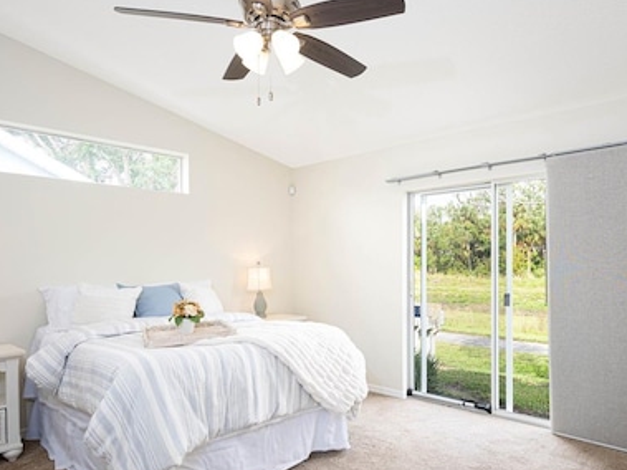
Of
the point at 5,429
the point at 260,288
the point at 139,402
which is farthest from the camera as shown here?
the point at 260,288

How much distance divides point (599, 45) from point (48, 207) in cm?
402

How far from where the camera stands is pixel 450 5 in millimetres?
2523

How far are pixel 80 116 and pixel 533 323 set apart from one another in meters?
4.06

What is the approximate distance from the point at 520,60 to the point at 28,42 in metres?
3.56

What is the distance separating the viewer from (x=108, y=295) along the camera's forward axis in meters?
3.69

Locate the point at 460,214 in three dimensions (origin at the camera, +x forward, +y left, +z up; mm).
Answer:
(4010, -1337, 180)

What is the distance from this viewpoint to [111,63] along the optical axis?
3889mm

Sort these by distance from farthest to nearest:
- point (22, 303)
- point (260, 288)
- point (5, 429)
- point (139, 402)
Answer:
point (260, 288), point (22, 303), point (5, 429), point (139, 402)

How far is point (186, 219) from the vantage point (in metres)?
4.60

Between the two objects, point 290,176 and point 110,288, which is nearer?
point 110,288

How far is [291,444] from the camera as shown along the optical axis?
2849 mm

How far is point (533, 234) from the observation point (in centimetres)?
353

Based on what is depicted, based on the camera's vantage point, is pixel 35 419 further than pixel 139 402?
Yes

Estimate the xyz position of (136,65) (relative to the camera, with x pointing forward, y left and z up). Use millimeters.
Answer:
(3831, 1334, 1296)

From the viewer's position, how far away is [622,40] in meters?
2.51

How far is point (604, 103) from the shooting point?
10.1ft

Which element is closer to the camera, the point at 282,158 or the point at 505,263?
the point at 505,263

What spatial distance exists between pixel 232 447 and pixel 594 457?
2300 mm

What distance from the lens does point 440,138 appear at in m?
4.08

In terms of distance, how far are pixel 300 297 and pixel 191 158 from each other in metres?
1.90

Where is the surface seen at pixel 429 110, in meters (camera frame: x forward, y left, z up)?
(3.68, -0.95, 1.00)

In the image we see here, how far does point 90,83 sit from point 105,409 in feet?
9.66
